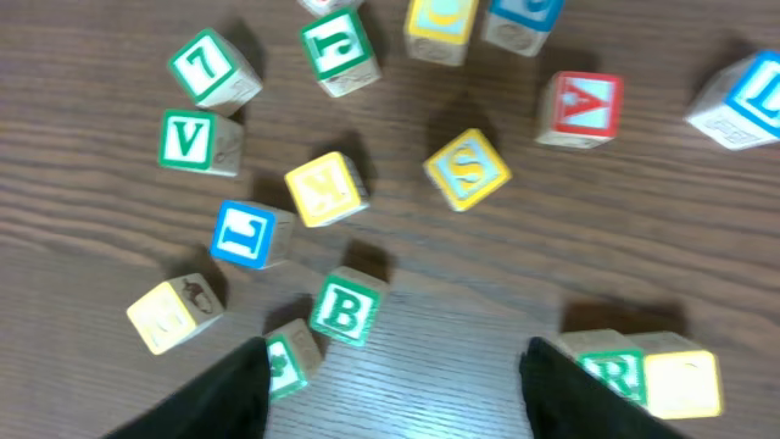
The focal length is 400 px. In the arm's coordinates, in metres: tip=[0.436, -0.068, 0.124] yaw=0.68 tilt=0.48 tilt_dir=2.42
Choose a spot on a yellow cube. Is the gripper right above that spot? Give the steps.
Yellow cube: at (467, 170)
Going straight down, the gripper lands at: (411, 282)
Error right in the image ≈ 0.028 m
Error up in the image ≈ 0.060 m
Image right, in the arm's axes = (cos(yaw), sin(yaw)) = (cos(0.68), sin(0.68)) = (0.778, 0.629)
Image up, in the arm's axes = (-sin(yaw), cos(yaw)) = (-0.629, 0.778)
Move = error right × image right + error up × image up = 0.028 × (0.778, 0.629) + 0.060 × (-0.629, 0.778) = (-0.016, 0.064) m
New position = tip + move = (0.436, -0.068) + (-0.016, 0.064) = (0.420, -0.004) m
Distance to move = √((-0.016)² + 0.064²) = 0.066 m
Lined up (within 0.02 m)? 0.066 ≥ 0.02, so no
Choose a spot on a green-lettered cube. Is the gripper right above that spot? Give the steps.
Green-lettered cube: at (201, 138)
Going straight down, the gripper lands at: (411, 282)
Error right in the image ≈ -0.109 m
Error up in the image ≈ 0.077 m
Image right, in the arm's axes = (cos(yaw), sin(yaw)) = (cos(0.68), sin(0.68)) = (0.778, 0.629)
Image up, in the arm's axes = (-sin(yaw), cos(yaw)) = (-0.629, 0.778)
Move = error right × image right + error up × image up = -0.109 × (0.778, 0.629) + 0.077 × (-0.629, 0.778) = (-0.133, -0.009) m
New position = tip + move = (0.436, -0.068) + (-0.133, -0.009) = (0.303, -0.077) m
Distance to move = √((-0.133)² + (-0.009)²) = 0.133 m
Lined up (within 0.02 m)? 0.133 ≥ 0.02, so no
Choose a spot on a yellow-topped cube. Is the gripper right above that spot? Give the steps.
Yellow-topped cube: at (680, 366)
Going straight down, the gripper lands at: (411, 282)
Error right in the image ≈ 0.125 m
Error up in the image ≈ -0.032 m
Image right, in the arm's axes = (cos(yaw), sin(yaw)) = (cos(0.68), sin(0.68)) = (0.778, 0.629)
Image up, in the arm's axes = (-sin(yaw), cos(yaw)) = (-0.629, 0.778)
Move = error right × image right + error up × image up = 0.125 × (0.778, 0.629) + (-0.032) × (-0.629, 0.778) = (0.117, 0.054) m
New position = tip + move = (0.436, -0.068) + (0.117, 0.054) = (0.553, -0.014) m
Distance to move = √(0.117² + 0.054²) = 0.129 m
Lined up (within 0.02 m)? 0.129 ≥ 0.02, so no
